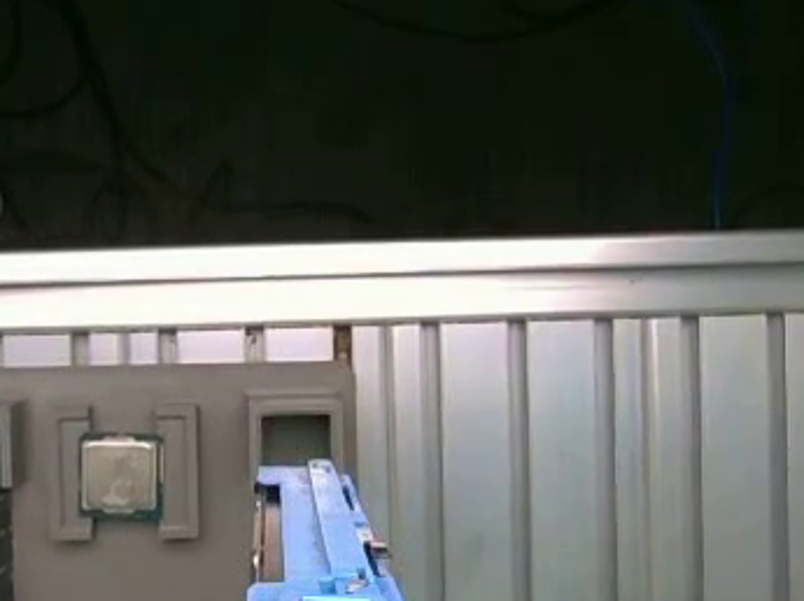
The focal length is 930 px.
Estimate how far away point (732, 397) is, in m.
0.419
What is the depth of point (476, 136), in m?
1.250
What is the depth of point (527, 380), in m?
0.419
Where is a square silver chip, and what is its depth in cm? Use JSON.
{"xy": [117, 467], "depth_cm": 39.9}
